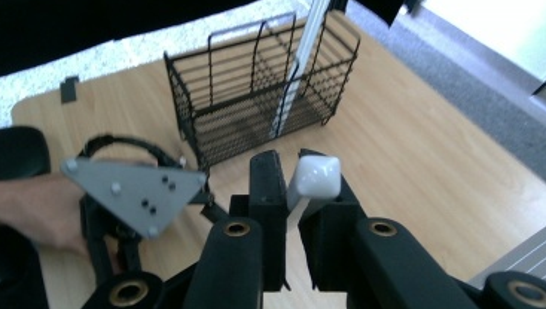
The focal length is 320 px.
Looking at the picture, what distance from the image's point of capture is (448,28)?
1691 mm

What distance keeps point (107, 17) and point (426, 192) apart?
1.211 metres

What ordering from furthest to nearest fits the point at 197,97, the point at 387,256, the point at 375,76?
the point at 375,76 → the point at 197,97 → the point at 387,256

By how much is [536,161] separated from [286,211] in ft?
5.226

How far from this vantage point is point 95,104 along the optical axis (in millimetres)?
458

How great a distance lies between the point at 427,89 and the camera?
0.541 m

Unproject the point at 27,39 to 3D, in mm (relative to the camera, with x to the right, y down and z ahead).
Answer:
(-814, -383, 1035)

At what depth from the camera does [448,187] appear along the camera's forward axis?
0.431m

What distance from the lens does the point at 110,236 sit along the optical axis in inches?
9.35

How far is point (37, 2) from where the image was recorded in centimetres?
97.9

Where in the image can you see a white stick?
(319,176)

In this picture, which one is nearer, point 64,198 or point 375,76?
point 64,198

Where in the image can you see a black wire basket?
(265,92)

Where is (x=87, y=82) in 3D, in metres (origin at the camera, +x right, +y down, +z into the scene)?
(-0.285, -0.111, 0.482)

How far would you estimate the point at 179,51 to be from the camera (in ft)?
4.937

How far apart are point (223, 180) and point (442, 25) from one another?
5.756 feet

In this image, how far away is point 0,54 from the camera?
1017 millimetres

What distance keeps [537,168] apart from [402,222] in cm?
123.0

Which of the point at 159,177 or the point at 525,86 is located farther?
the point at 525,86
